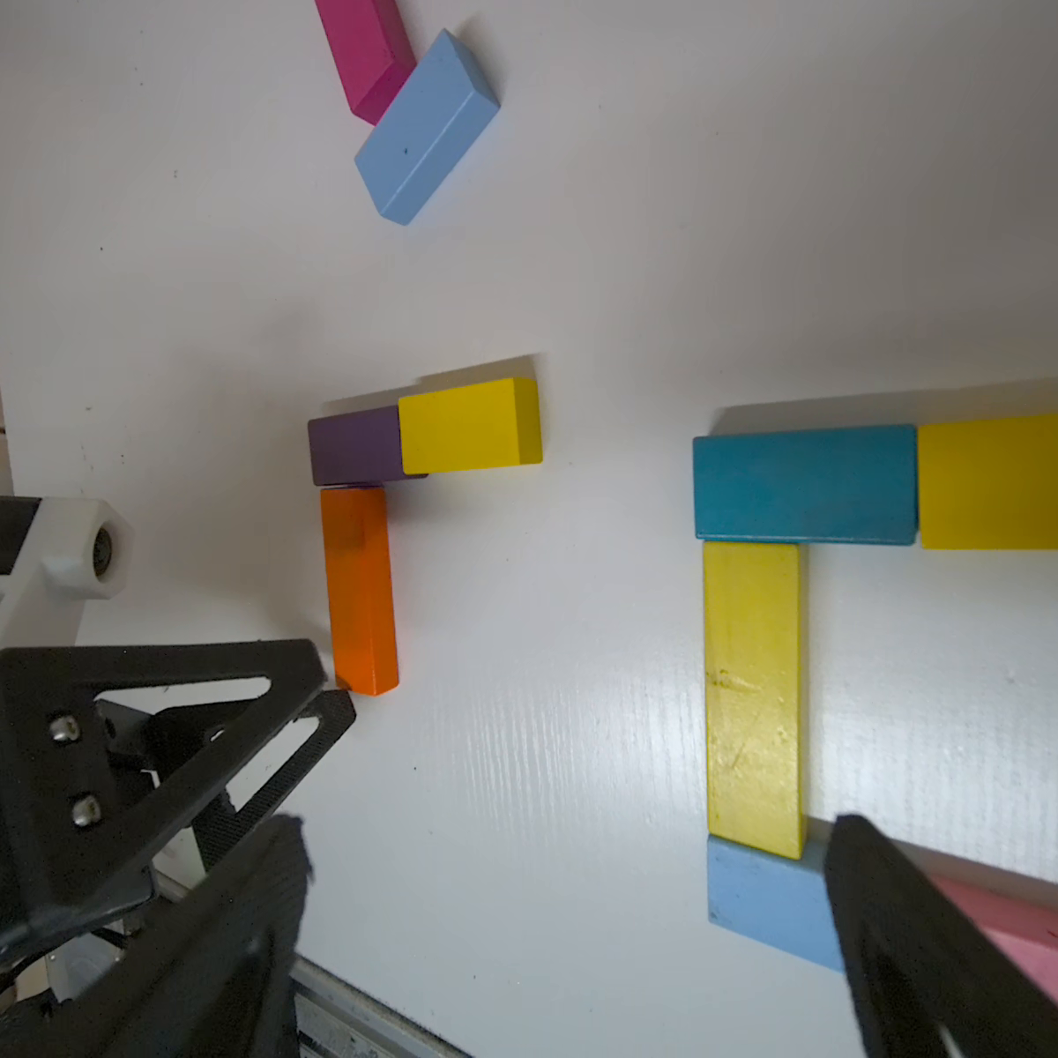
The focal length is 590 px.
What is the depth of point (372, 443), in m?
0.253
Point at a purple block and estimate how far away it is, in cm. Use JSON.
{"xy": [353, 443], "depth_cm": 26.0}
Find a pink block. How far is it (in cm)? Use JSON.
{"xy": [370, 38], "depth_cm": 23.2}
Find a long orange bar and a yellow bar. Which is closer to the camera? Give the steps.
Long orange bar: pixel (353, 509), depth ≈ 26.4 cm
Yellow bar: pixel (753, 575), depth ≈ 17.7 cm
Comparison: 17.7 < 26.4
Answer: yellow bar
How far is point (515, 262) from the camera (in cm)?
22.0
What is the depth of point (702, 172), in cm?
18.3
